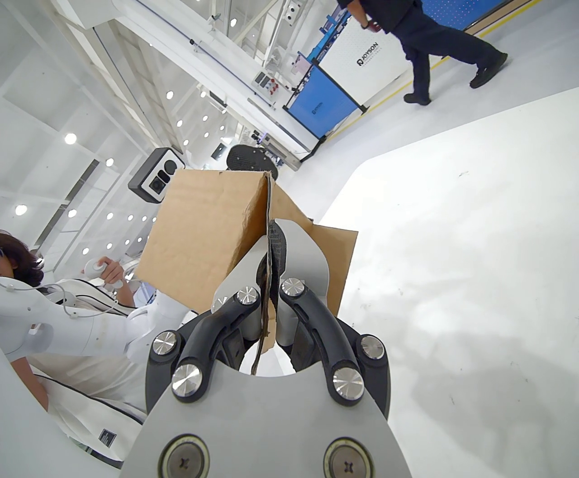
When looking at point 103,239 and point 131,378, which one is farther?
point 103,239

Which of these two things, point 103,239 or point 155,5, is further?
point 103,239

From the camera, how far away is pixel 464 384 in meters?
0.195

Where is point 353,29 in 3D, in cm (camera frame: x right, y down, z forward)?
(96.1, -254.1, 244.7)

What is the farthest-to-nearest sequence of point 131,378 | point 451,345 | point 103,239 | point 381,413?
1. point 103,239
2. point 131,378
3. point 451,345
4. point 381,413

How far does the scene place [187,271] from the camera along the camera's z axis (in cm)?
12.6

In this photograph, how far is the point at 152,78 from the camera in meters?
3.923

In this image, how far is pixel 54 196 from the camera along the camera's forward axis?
3909 mm

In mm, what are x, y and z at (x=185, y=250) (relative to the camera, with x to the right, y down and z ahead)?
(-53, 7, 130)

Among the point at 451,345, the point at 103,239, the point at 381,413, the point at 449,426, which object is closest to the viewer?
the point at 381,413

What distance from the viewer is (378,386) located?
0.205 ft

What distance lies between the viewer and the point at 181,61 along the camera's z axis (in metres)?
3.357

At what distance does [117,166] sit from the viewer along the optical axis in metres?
4.864

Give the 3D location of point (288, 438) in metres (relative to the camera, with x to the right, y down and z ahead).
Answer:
(0.003, 0.046, 0.050)

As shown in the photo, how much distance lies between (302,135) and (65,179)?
176.35 inches

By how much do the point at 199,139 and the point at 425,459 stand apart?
250.27 inches

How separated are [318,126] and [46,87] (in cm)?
419.8

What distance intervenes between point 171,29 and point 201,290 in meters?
4.566

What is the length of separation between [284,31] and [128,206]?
212.49 inches

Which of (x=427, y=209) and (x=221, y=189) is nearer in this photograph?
(x=221, y=189)

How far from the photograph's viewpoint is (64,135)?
348.2cm

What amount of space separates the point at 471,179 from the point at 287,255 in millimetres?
381

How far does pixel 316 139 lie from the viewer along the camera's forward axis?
14.298ft
